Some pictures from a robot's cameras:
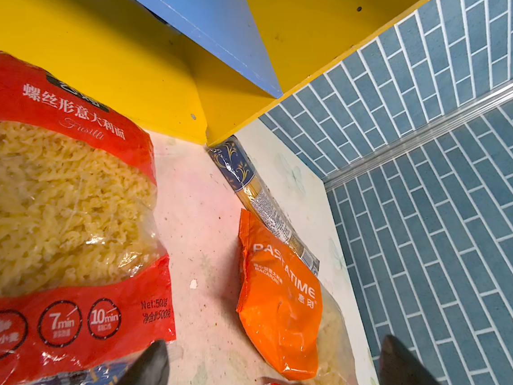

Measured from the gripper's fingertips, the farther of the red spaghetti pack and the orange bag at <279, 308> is the orange bag.
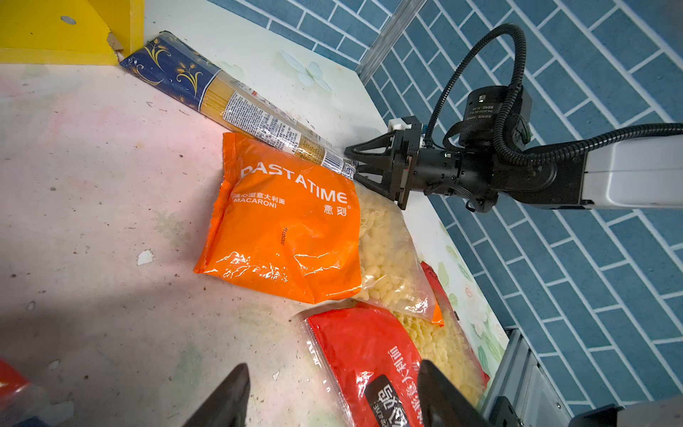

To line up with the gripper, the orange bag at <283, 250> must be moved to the right in this image.
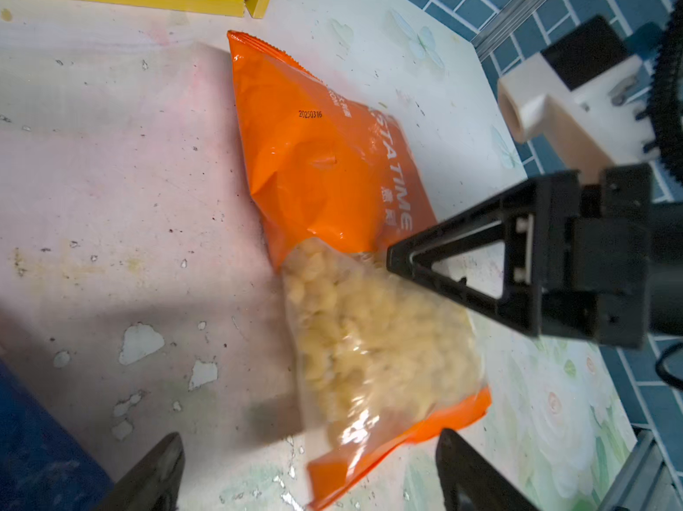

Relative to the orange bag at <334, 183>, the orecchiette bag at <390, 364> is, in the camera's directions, 2.5 cm to the right, 9.5 cm down and 3.2 cm back.
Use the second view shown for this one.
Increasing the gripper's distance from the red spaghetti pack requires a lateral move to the left.
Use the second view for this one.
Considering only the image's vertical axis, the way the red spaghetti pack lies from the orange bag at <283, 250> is down.
